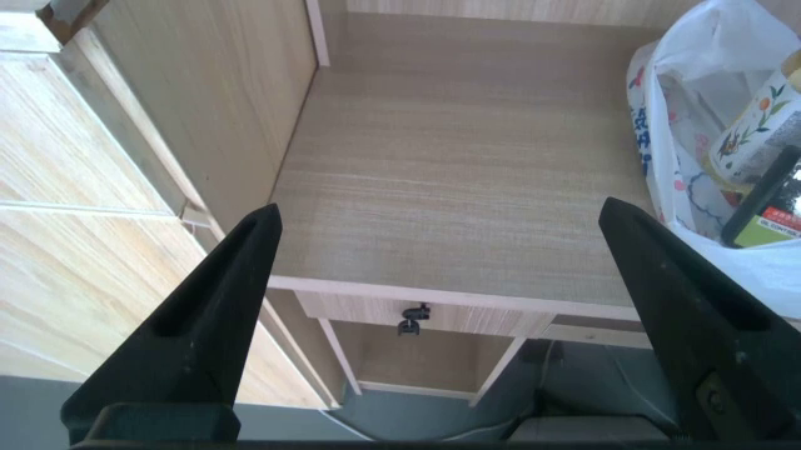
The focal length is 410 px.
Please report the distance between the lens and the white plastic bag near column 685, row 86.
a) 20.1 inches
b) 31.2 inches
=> a
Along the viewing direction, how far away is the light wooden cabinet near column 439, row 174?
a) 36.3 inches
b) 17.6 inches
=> b
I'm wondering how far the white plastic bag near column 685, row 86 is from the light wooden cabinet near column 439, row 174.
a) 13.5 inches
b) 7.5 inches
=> a
